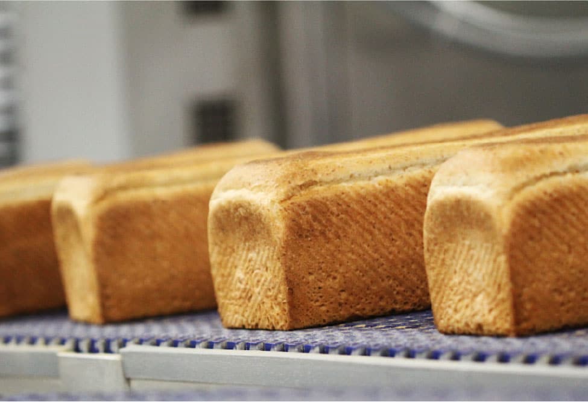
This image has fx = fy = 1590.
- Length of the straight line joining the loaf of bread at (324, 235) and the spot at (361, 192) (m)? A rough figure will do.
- They're about 0.04 m apart.
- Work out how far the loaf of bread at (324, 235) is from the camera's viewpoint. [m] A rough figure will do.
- Looks like 1.10 m.
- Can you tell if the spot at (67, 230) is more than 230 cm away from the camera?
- no
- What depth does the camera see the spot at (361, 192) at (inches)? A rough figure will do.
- Its depth is about 44 in.
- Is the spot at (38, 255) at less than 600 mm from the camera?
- no
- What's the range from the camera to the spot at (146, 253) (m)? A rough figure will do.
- About 1.29 m from the camera.
